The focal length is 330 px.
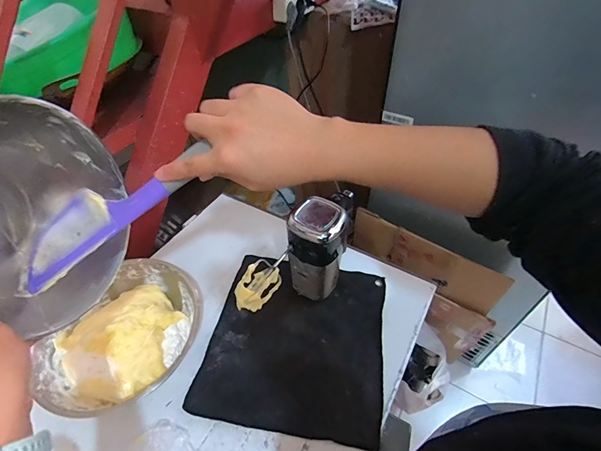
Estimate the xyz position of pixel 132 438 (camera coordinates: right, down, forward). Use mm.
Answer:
(-244, 309, 477)

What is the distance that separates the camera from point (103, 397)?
0.450 m

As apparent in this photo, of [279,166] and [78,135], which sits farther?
[78,135]

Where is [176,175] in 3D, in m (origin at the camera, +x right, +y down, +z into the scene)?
(-0.114, -0.046, 0.301)

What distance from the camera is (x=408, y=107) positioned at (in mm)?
912

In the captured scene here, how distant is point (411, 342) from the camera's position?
561 mm

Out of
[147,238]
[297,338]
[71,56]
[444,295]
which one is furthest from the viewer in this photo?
[444,295]

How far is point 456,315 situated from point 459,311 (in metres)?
0.023

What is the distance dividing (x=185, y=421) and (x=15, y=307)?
0.915 feet

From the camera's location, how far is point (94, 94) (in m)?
0.586

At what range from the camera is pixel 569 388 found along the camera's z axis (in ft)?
3.942

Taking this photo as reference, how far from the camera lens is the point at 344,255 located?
68.1 cm

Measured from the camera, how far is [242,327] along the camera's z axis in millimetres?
582

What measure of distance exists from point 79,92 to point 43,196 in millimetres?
296

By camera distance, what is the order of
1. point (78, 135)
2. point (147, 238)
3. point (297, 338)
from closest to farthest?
point (78, 135) → point (297, 338) → point (147, 238)

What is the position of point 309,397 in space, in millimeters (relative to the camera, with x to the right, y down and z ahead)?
(13, 260, 506)

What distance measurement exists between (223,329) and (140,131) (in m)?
0.468

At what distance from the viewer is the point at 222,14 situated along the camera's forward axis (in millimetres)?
673

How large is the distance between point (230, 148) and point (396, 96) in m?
0.770

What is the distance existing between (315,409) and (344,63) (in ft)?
3.467

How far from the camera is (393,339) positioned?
56.7cm

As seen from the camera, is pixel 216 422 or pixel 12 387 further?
pixel 216 422

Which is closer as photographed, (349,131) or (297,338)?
(349,131)
